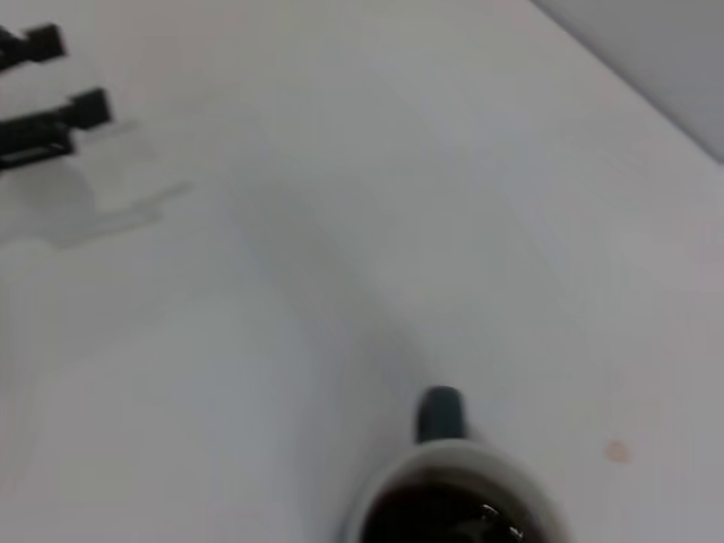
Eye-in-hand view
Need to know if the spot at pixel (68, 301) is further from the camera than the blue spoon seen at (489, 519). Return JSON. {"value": true}
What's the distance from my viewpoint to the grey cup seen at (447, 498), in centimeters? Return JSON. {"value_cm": 29.9}
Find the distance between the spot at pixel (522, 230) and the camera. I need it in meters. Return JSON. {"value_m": 0.422}
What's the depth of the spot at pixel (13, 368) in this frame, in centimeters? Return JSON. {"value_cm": 34.6}
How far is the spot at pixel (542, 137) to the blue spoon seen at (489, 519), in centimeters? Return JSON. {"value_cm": 27.4}
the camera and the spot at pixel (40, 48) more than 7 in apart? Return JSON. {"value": true}
